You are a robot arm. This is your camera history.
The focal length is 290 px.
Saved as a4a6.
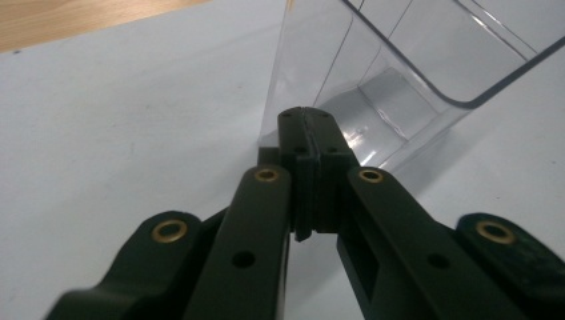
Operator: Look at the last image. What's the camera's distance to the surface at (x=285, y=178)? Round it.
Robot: approximately 3 inches
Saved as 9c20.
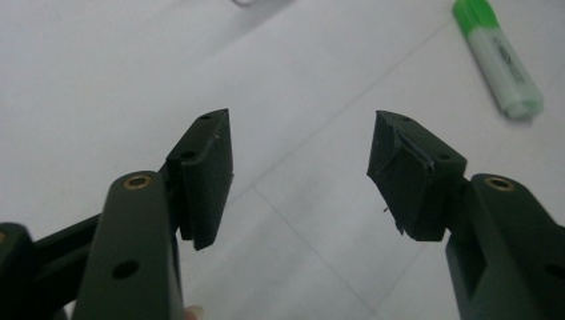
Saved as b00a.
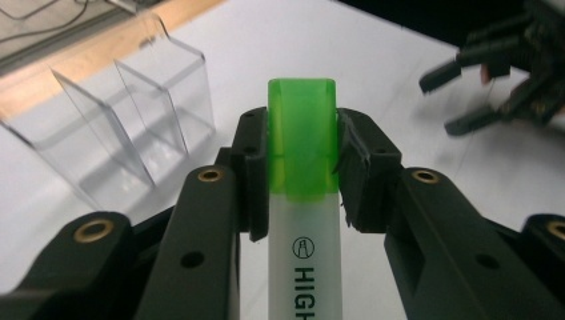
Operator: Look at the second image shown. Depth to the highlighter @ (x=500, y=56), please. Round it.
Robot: approximately 8 inches
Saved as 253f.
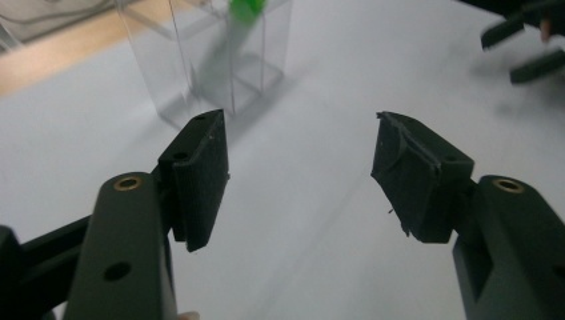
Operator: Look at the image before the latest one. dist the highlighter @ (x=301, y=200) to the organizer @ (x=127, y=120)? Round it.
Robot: approximately 7 inches
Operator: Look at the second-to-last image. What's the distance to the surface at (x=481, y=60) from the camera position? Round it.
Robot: approximately 11 inches
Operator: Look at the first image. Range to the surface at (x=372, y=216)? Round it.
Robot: approximately 3 inches
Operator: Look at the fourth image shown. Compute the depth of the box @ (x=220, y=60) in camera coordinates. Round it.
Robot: approximately 9 inches
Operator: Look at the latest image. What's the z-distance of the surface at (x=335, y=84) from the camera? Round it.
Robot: approximately 12 inches
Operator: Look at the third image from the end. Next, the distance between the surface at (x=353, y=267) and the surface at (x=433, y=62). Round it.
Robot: approximately 7 inches
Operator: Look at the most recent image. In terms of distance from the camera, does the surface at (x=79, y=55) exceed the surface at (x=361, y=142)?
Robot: yes
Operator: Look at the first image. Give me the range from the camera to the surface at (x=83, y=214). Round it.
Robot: approximately 5 inches
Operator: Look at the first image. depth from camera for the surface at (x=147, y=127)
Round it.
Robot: approximately 6 inches
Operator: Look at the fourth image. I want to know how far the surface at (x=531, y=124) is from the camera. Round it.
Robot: approximately 12 inches
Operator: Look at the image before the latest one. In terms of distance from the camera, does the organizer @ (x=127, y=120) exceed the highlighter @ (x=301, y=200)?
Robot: yes
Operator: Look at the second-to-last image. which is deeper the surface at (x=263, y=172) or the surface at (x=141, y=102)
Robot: the surface at (x=141, y=102)
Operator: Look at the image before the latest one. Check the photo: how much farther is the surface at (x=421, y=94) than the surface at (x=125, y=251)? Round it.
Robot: approximately 12 inches
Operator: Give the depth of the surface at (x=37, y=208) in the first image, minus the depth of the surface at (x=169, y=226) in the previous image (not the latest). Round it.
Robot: 3 inches
